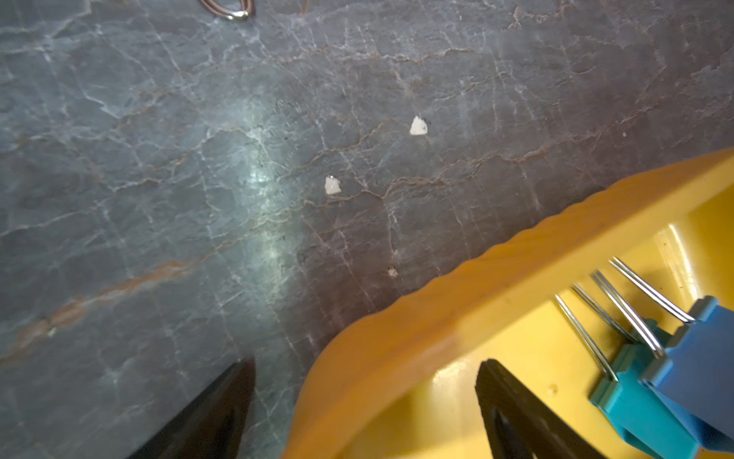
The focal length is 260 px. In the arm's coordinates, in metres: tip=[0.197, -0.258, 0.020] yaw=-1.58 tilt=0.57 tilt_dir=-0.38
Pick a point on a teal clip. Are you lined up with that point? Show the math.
Teal clip: pixel (635, 405)
Spot straight below the gripper: (357, 357)
Gap right in the image ≈ 0.131 m
Gap up in the image ≈ -0.028 m
Image right, in the arm's axes = (cos(yaw), sin(yaw)) = (cos(-1.58), sin(-1.58)) = (-0.009, -1.000)
Image up, in the arm's axes = (-sin(yaw), cos(yaw)) = (1.000, -0.009)
Move = gap right × image right + gap up × image up = 0.131 × (-0.009, -1.000) + (-0.028) × (1.000, -0.009) = (-0.029, -0.131) m
Target = tip + move = (0.197, -0.258) + (-0.029, -0.131) = (0.168, -0.389) m
Distance to move = √((-0.029)² + (-0.131)²) = 0.134 m
Lined up (within 0.02 m)? 0.134 ≥ 0.02, so no
